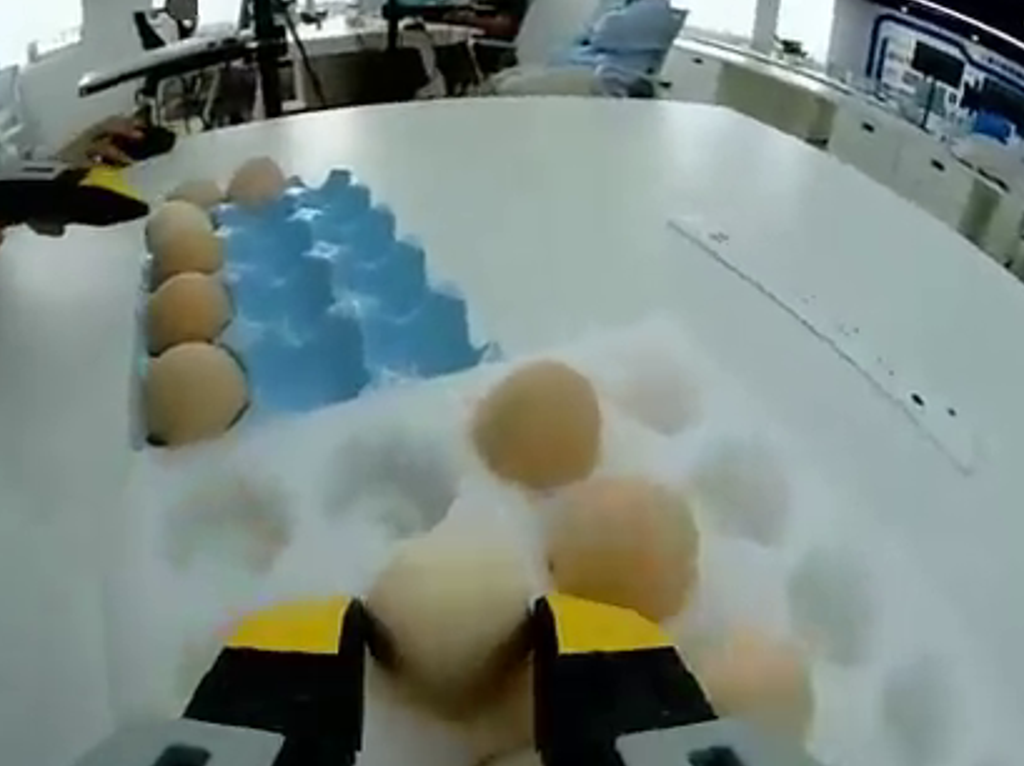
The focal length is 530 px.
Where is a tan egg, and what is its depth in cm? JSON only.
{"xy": [534, 424], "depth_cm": 15.6}
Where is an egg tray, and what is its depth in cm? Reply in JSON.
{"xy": [291, 509], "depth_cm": 14.8}
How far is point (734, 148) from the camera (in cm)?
62.4
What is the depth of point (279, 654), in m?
0.08
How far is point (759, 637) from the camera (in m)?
0.10
